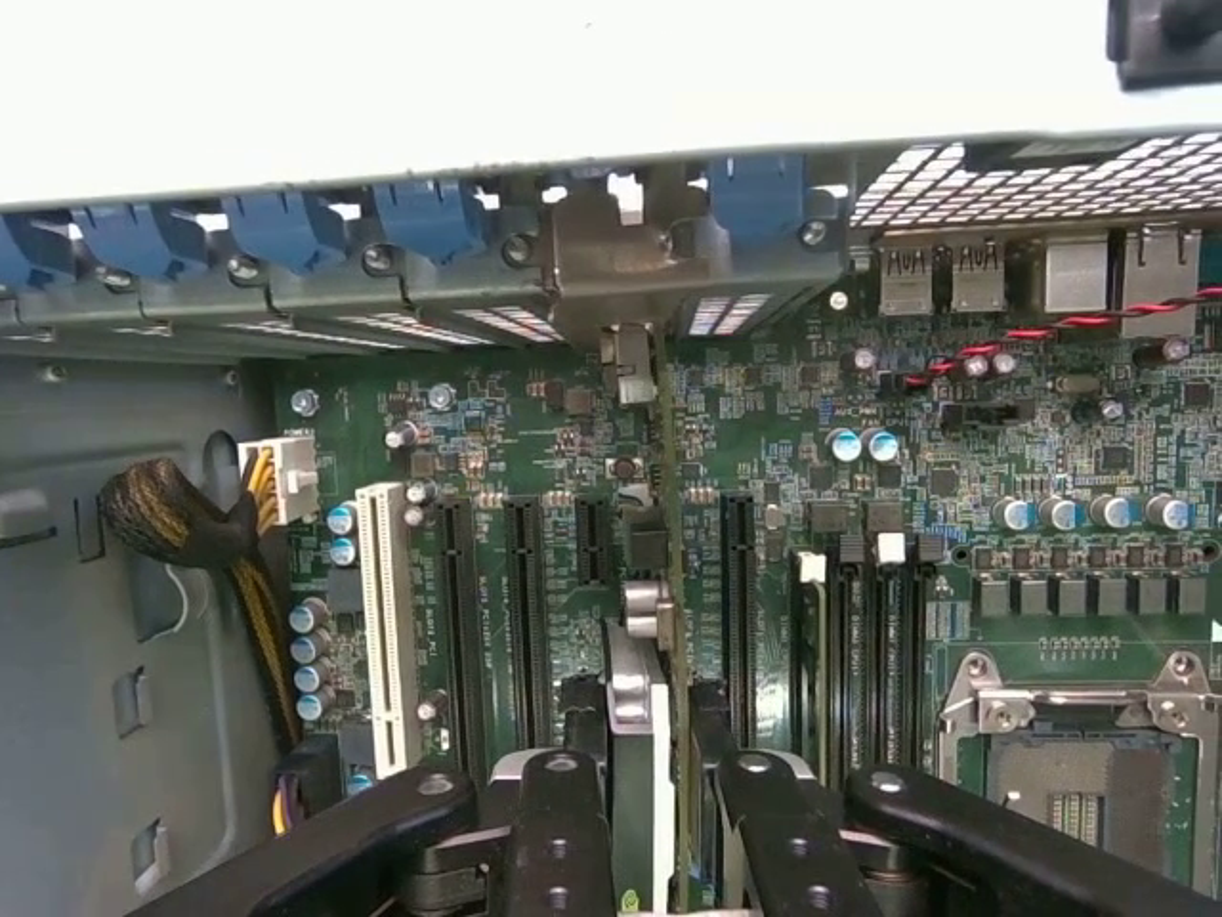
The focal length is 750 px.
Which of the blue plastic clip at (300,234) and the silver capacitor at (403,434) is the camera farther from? The silver capacitor
